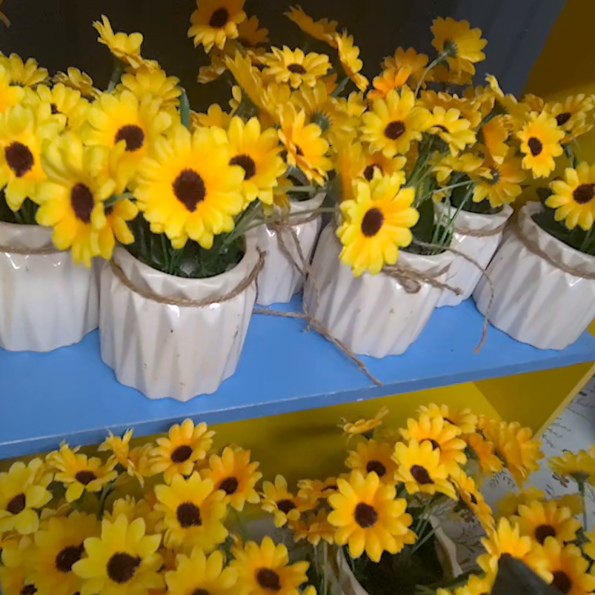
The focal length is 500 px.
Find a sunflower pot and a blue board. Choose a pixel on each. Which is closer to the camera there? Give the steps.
Sunflower pot: at (542, 293), depth ≈ 37.5 cm
Blue board: at (29, 401), depth ≈ 27.3 cm
Comparison: 27.3 < 37.5
Closer to the camera: blue board
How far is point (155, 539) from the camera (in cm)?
21.7
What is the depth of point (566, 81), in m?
0.437
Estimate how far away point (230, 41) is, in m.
0.288
